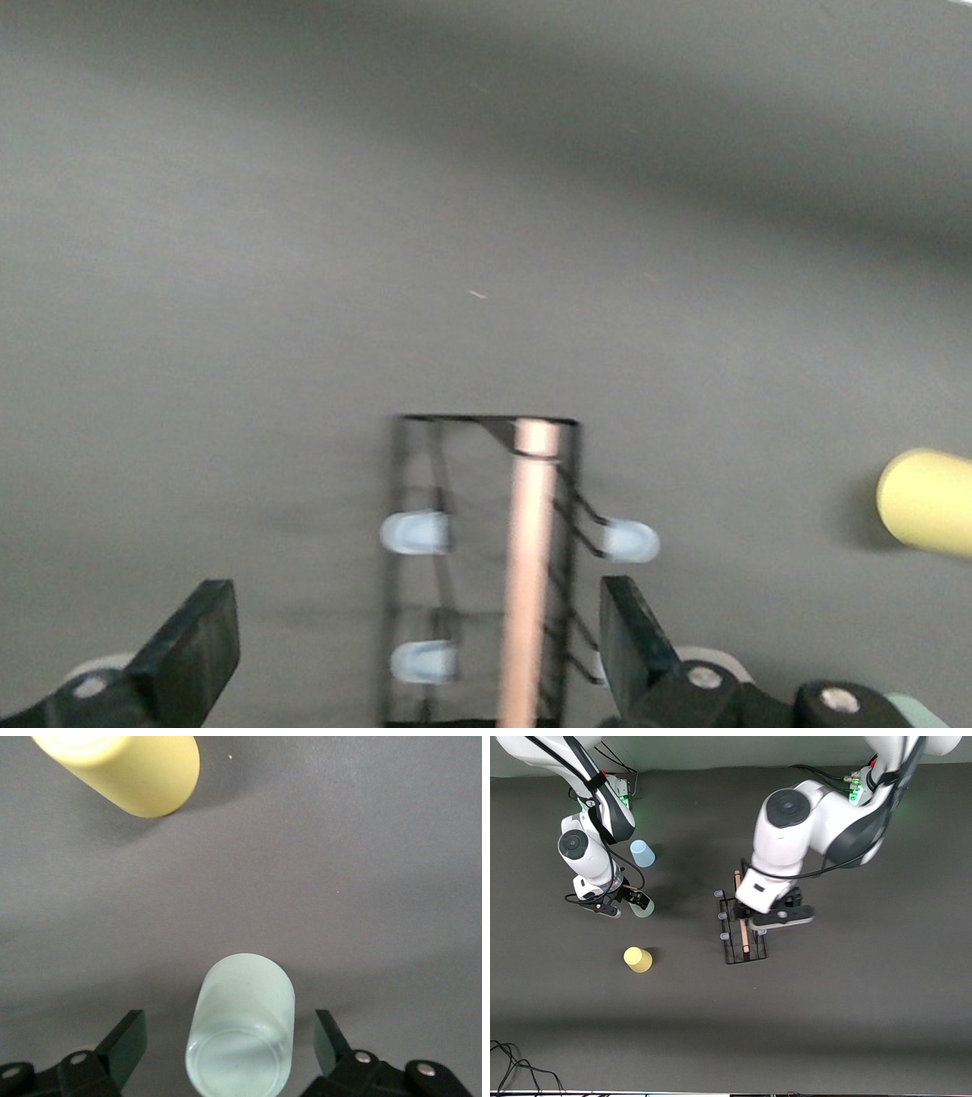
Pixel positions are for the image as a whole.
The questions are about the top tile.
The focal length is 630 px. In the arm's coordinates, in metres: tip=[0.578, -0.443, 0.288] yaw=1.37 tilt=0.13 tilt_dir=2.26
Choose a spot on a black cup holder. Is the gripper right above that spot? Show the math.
Black cup holder: at (487, 588)
Spot straight below the gripper: (413, 474)
Offset right in the image ≈ 0.052 m
Offset up in the image ≈ -0.085 m
Image right, in the arm's axes = (cos(yaw), sin(yaw)) = (cos(1.37), sin(1.37)) = (0.199, 0.980)
Image up, in the arm's axes = (-sin(yaw), cos(yaw)) = (-0.980, 0.199)
Move = offset right * image right + offset up * image up = 0.052 * (0.199, 0.980) + (-0.085) * (-0.980, 0.199) = (0.094, 0.034) m
New position = tip + move = (0.578, -0.443) + (0.094, 0.034) = (0.672, -0.409) m
Distance to move = sqrt(0.094^2 + 0.034^2) = 0.100 m
Lined up (within 0.02 m)? 0.100 >= 0.02, so no
